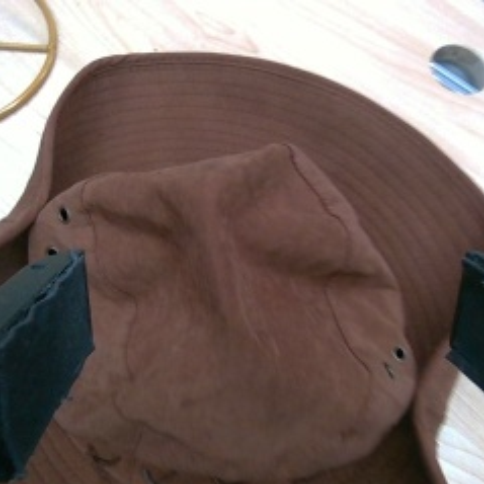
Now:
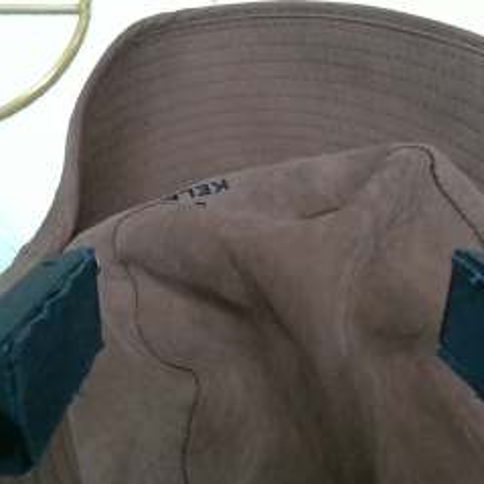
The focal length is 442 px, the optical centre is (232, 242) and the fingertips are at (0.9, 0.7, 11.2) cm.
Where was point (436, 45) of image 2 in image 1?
[311, 89]
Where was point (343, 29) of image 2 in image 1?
[248, 74]
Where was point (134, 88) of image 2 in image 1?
[92, 108]
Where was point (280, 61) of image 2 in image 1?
[203, 95]
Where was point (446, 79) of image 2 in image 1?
[319, 112]
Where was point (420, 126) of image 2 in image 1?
[303, 144]
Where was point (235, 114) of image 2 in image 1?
[169, 131]
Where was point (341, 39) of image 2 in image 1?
[246, 81]
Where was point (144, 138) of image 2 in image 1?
[99, 146]
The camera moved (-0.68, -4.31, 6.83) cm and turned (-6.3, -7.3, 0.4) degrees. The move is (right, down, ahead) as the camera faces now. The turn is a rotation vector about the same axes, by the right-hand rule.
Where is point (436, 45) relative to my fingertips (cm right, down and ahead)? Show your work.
Match in image 1: (311, 89)
Lens distortion: small
With the camera's turn undone = (311, 89) rotated by (6.3, 7.3, -0.4) degrees = (375, 25)
Shift in x = 375 - 436 = -61 px
Pixels from centre = 375 - 232 = 143 px
Depth = (focal length × move right - pixels from centre × move ahead) / shift = (442 × (-0.68) - 143 × 6.83) / (-61) = (-300.56 - 976.69) / (-61) = -1277.25 / (-61) = 20.9 cm
Right of the camera ≈ 9.8 cm
Down from the camera ≈ -9.5 cm
Offset = (right, down, depth) - fingertips = (9.8, -9.5, 20.9) - (0.9, 0.7, 11.2) = (8.9, -10.2, 9.7) cm
Would the fingertips close on that exact spot? no
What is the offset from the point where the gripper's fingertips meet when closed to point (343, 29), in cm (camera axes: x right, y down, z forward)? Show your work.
Match in image 1: (248, 74)
Lens distortion: small
With the camera's turn undone = (248, 74) rotated by (6.3, 7.3, -0.4) degrees = (306, 13)
Shift in x = 306 - 343 = -37 px
Pixels from centre = 306 - 232 = 74 px
Depth = (focal length × move right - pixels from centre × move ahead) / shift = (442 × (-0.68) - 74 × 6.83) / (-37) = (-300.56 - 505.42) / (-37) = -805.98 / (-37) = 21.8 cm
Right of the camera = (x - centre x) × depth / focal length = (343 - 232) × 21.8 / 442 = 5.5 cm
Down from the camera = (y - centre y) × depth / focal length = (29 - 242) × 21.8 / 442 = -10.5 cm
Offset = (right, down, depth) - fingertips = (5.5, -10.5, 21.8) - (0.9, 0.7, 11.2) = (4.6, -11.2, 10.6) cm
Would the fingertips close on that exact spot? no
